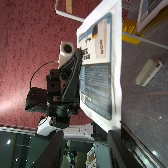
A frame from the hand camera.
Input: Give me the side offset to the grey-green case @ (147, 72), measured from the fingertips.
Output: right 22.9 centimeters
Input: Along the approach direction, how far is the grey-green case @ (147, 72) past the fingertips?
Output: approx. 26.1 centimeters
